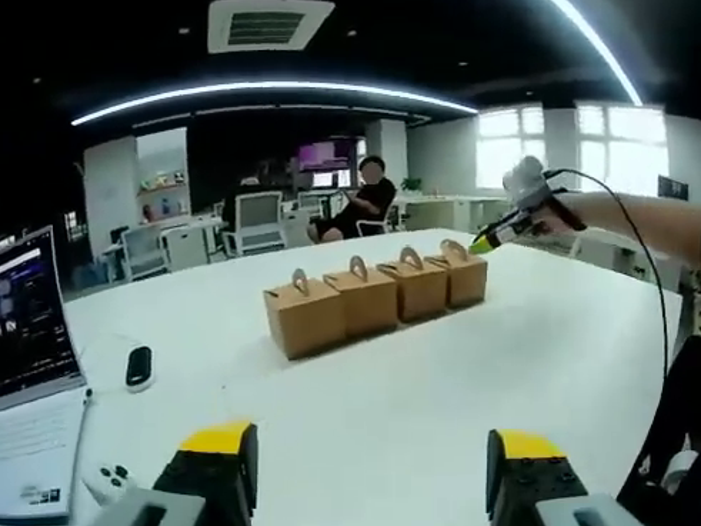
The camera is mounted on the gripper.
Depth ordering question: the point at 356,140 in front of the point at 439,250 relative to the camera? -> no
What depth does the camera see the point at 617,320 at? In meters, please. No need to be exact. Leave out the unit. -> 0.4
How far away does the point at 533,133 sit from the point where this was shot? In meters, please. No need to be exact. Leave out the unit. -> 4.1
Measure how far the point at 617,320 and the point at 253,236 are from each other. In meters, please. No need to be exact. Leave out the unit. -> 2.7
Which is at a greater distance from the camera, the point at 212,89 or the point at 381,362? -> point at 212,89
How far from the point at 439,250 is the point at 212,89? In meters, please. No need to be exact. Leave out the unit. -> 3.7
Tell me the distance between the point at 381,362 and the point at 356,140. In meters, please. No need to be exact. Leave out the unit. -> 6.5
